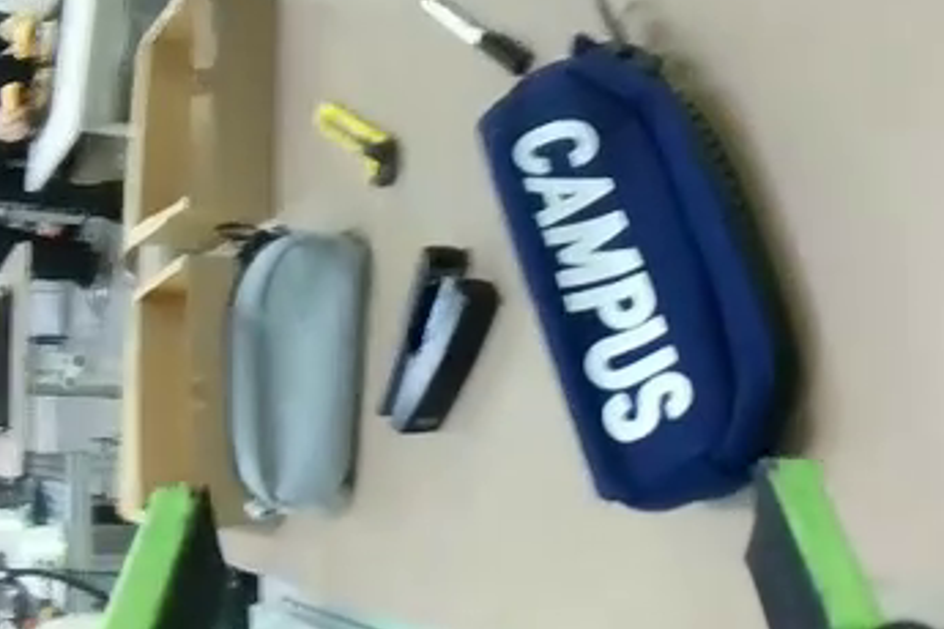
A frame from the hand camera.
The width across the grey fabric pouch works out to 96 mm.
The longest side of the grey fabric pouch is approximately 204 mm.
The range from the camera to the grey fabric pouch is 703 mm.
